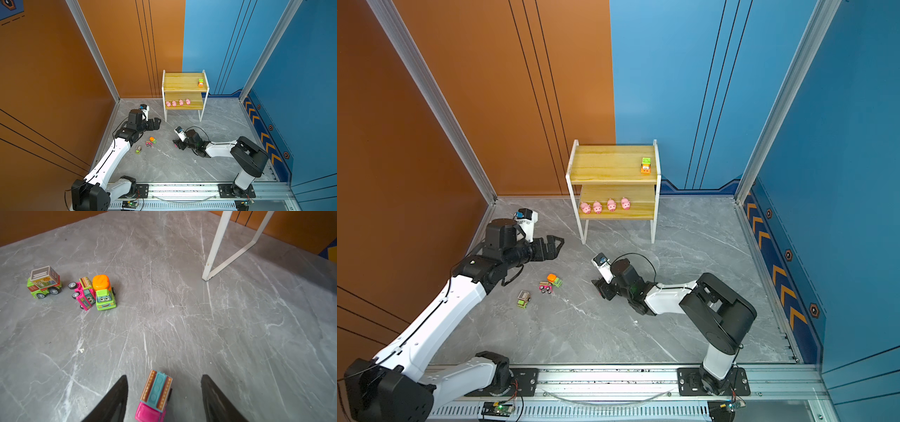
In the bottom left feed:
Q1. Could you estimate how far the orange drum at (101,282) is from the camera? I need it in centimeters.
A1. Approximately 19.0 centimetres.

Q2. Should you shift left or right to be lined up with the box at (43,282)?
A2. Left.

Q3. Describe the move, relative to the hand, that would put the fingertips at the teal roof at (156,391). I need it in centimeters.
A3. Left: 0.6 centimetres, down: 3.2 centimetres, forward: 1.1 centimetres.

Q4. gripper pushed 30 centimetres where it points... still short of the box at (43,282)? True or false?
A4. False.

